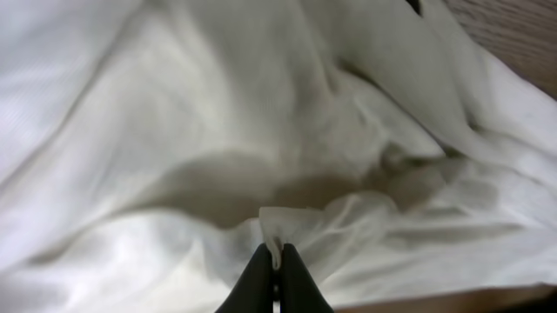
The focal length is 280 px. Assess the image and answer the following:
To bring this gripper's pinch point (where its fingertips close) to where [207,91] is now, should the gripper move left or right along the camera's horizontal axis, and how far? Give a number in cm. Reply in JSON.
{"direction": "left", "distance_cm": 2.5}

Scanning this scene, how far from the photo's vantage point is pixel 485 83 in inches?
5.22

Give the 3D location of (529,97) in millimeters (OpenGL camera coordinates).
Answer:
(131, 31, -146)

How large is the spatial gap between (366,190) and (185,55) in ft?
0.389

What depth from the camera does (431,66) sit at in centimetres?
11.8

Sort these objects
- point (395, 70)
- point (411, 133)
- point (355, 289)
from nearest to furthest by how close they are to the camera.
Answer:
point (395, 70) → point (411, 133) → point (355, 289)

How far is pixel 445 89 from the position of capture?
5.03 inches

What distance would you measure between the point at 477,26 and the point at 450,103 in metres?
0.034

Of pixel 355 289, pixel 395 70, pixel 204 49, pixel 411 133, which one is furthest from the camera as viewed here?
pixel 355 289

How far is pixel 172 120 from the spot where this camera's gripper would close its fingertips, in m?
0.062

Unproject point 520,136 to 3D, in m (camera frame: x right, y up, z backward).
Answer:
(0.146, 0.012, -0.168)

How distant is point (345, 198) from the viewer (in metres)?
0.159

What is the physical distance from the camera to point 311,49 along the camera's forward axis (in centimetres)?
10.4

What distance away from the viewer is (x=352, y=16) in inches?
3.93

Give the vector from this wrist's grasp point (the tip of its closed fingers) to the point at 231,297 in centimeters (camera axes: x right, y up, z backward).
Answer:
(-0.9, 0.3, 3.5)

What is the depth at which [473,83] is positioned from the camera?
131 mm

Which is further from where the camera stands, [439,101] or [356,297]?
[356,297]

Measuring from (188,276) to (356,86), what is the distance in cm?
13.2

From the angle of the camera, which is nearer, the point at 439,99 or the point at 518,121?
the point at 439,99

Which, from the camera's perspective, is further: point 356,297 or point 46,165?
point 356,297

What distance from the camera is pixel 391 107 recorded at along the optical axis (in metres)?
0.129

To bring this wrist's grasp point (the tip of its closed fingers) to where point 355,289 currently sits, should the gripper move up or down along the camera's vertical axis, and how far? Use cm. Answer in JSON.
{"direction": "down", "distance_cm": 6.6}

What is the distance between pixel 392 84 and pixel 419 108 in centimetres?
2.1

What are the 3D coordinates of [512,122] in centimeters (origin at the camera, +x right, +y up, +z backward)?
(13.0, 2.0, -15.5)

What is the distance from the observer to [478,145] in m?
0.160

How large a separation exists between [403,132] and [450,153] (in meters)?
0.044

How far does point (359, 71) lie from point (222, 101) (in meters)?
0.057
